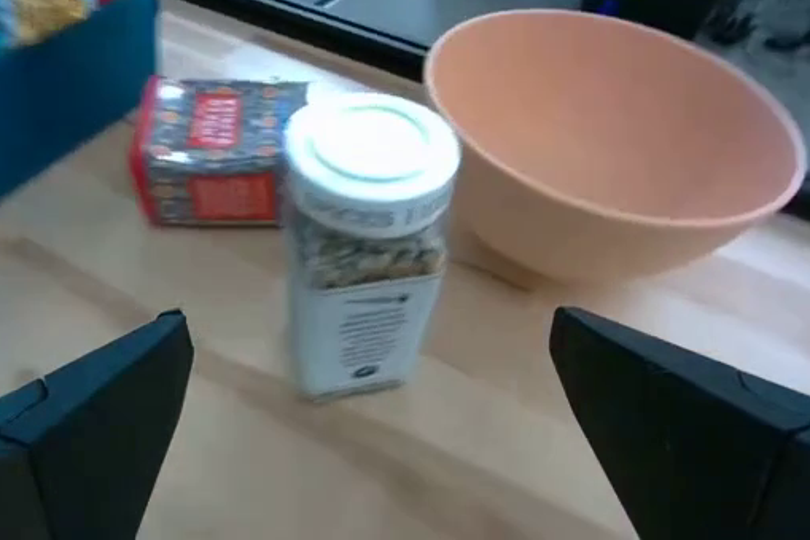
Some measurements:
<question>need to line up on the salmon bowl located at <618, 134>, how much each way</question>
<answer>Right 13.3 cm / up 1.9 cm.</answer>
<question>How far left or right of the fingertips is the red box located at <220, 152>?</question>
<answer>Left 6.0 cm.</answer>
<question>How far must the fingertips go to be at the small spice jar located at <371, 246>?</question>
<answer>About 3.0 cm.</answer>
